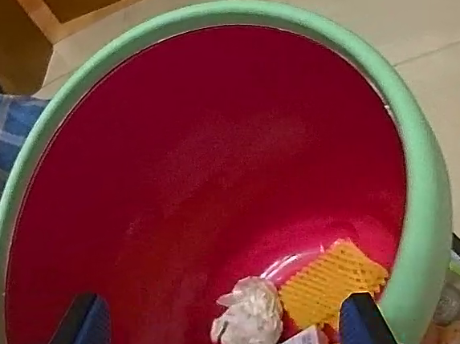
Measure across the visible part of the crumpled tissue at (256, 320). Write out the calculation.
Actual size ≈ 5.2 cm
Endpoints: (223, 311), (283, 327)
Apparent size = √((283 - 223)² + (327 - 311)²) = 62 px
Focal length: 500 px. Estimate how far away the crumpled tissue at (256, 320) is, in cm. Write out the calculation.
Depth = focal length · actual size / apparent size = 500 · 5.2 / 62 = 41.9 cm
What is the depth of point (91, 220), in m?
0.324
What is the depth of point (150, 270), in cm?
37.3
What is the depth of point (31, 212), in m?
0.286
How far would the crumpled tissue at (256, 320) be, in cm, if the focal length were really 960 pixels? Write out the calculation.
Depth = focal length · actual size / apparent size = 960 · 5.2 / 62 = 80.5 cm
